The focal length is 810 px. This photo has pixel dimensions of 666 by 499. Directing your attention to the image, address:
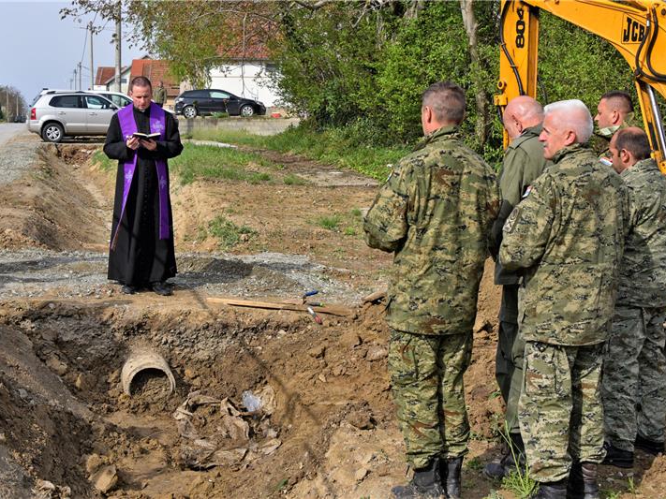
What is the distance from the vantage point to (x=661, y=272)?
5.01 meters

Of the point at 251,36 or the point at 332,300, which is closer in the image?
the point at 332,300

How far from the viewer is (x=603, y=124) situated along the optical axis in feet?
18.3

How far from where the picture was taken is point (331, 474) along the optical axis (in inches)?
205

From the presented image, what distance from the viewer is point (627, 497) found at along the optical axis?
457 centimetres

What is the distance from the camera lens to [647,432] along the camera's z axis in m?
5.18

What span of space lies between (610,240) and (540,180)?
1.55 ft

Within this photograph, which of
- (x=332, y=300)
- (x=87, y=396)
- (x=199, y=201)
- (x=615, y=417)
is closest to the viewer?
(x=615, y=417)

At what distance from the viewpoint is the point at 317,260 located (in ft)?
36.9

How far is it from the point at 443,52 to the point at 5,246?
1120cm

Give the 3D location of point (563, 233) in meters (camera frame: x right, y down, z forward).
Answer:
(1.16, -0.08, 4.09)

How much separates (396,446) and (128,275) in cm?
397

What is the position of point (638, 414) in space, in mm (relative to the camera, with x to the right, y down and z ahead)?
(1959, 1058, 5231)

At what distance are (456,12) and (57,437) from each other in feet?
52.6

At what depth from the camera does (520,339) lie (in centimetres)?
450

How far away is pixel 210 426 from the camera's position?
709 centimetres

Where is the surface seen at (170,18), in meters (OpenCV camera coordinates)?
(-4.56, -6.51, 22.85)

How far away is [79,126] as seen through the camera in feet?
86.4

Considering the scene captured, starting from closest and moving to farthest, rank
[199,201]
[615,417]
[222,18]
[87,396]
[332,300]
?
[615,417], [87,396], [332,300], [199,201], [222,18]

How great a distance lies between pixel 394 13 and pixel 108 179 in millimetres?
8831

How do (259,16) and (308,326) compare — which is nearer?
(308,326)

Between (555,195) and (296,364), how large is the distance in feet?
13.2

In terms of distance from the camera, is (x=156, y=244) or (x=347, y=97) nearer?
(x=156, y=244)
